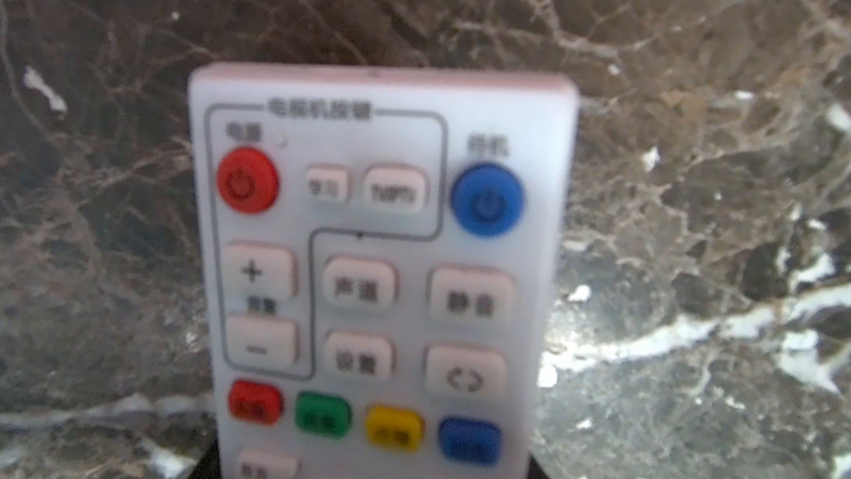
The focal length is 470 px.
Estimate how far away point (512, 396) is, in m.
0.062
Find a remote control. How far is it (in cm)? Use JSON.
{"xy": [384, 183], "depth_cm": 5.8}
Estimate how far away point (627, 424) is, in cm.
11.4
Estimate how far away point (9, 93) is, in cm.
8.9
